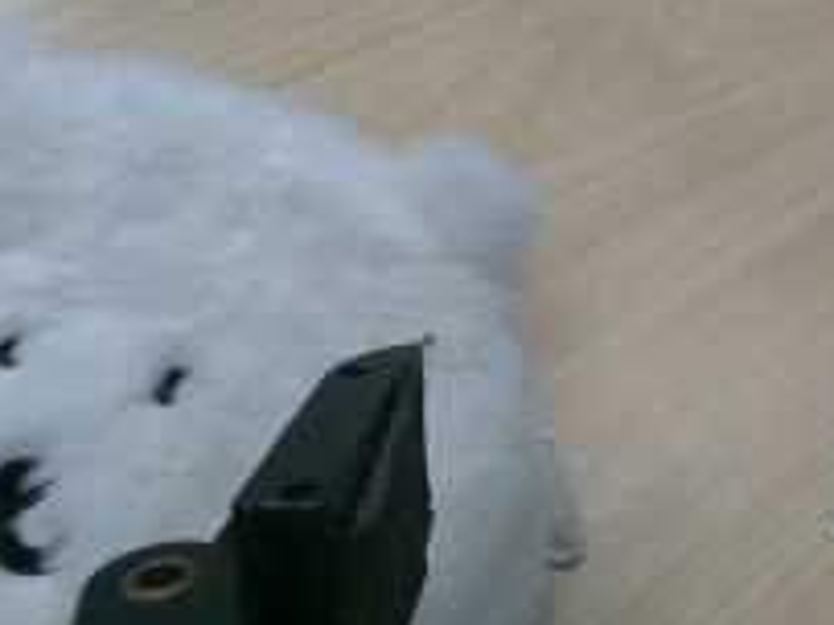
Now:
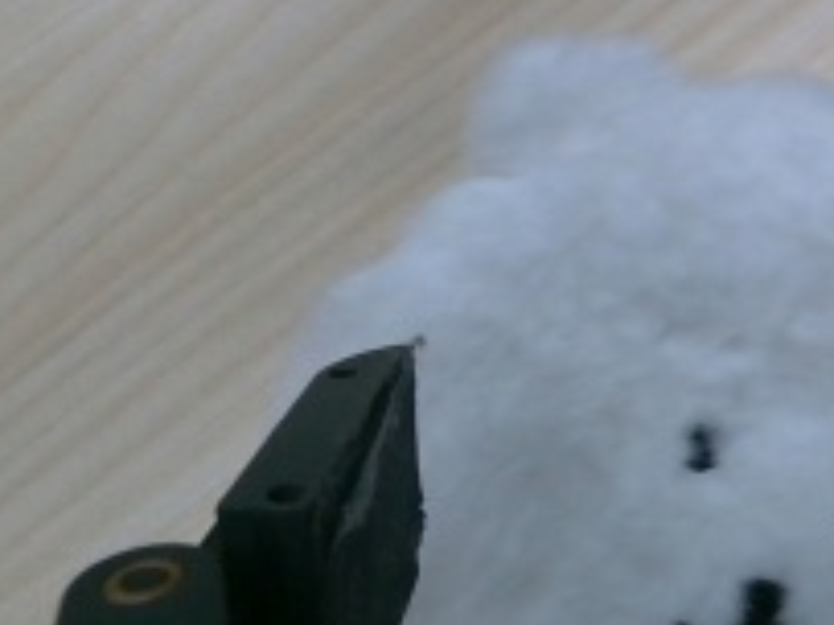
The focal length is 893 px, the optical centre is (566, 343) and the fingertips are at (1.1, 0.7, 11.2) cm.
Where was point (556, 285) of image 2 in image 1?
out of view
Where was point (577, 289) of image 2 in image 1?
out of view
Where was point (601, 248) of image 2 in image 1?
out of view
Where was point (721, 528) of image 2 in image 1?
out of view
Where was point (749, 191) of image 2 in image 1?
[82, 125]
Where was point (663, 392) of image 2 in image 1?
out of view
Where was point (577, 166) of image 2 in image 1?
out of view
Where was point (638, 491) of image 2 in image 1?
out of view
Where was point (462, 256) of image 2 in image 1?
out of view
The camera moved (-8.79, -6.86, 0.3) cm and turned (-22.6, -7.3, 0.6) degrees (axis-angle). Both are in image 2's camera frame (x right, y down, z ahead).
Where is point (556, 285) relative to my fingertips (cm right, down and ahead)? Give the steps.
Match in image 1: out of view, so can't triangulate
Depth ~ 12.7 cm
Right of the camera = (x - centre x) * depth / focal length = (556 - 566) * 12.7 / 893 = -0.1 cm
Down from the camera = (y - centre y) * depth / focal length = (285 - 343) * 12.7 / 893 = -0.8 cm
Offset = (right, down, depth) - fingertips = (-0.1, -0.8, 12.7) - (1.1, 0.7, 11.2) = (-1.2, -1.5, 1.5) cm
Would closing now pinch that exact spot? no
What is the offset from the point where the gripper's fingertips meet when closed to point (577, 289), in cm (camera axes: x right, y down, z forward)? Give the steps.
Match in image 1: out of view, so can't triangulate
Depth ~ 12.8 cm
Right of the camera = (x - centre x) * depth / focal length = (577 - 566) * 12.8 / 893 = 0.2 cm
Down from the camera = (y - centre y) * depth / focal length = (289 - 343) * 12.8 / 893 = -0.8 cm
Offset = (right, down, depth) - fingertips = (0.2, -0.8, 12.8) - (1.1, 0.7, 11.2) = (-0.9, -1.5, 1.6) cm
Would closing now pinch that exact spot? no
